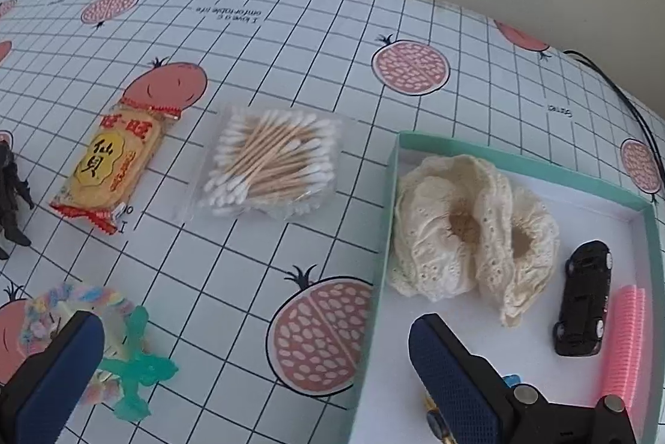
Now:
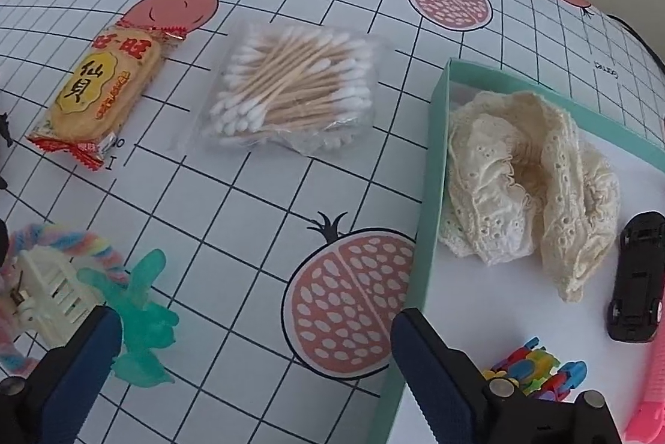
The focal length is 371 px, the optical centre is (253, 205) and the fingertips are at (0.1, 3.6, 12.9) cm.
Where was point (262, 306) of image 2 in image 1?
[250, 341]
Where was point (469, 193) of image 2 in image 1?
[409, 247]
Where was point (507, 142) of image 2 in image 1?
[446, 200]
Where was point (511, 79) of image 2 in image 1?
[454, 142]
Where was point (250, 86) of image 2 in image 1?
[236, 166]
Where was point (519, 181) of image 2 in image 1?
[458, 232]
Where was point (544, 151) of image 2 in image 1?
[475, 207]
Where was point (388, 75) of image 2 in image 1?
[351, 144]
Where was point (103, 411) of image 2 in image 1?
[124, 430]
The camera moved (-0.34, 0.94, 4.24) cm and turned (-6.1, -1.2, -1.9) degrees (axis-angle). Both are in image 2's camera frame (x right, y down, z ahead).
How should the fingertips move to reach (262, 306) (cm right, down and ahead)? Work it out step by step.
Same point in image 1: (250, 341)
Lens distortion: small
Corrected for the turn = (250, 341) rotated by (6.1, 1.2, 1.9) degrees = (254, 298)
Shift in x = 254 - 262 = -8 px, too small to triangulate
Depth ≈ 15.1 cm
Right of the camera = (x - centre x) · depth / focal length = (262 - 253) · 15.1 / 371 = 0.4 cm
Down from the camera = (y - centre y) · depth / focal length = (306 - 205) · 15.1 / 371 = 4.1 cm
From the fingertips = (right, down, depth) - fingertips = (0.4, 4.1, 15.1) - (0.1, 3.6, 12.9) = (0.3, 0.5, 2.2) cm
Between the fingers? no
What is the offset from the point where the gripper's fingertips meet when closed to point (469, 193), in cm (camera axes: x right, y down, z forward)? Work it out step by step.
Same point in image 1: (409, 247)
Lens distortion: too large to triangulate
Depth ≈ 12.1 cm
Right of the camera ≈ 8.0 cm
Down from the camera ≈ -0.5 cm
From the fingertips = (right, down, depth) - fingertips = (8.0, -0.5, 12.1) - (0.1, 3.6, 12.9) = (7.9, -4.1, -0.8) cm
Between the fingers? no
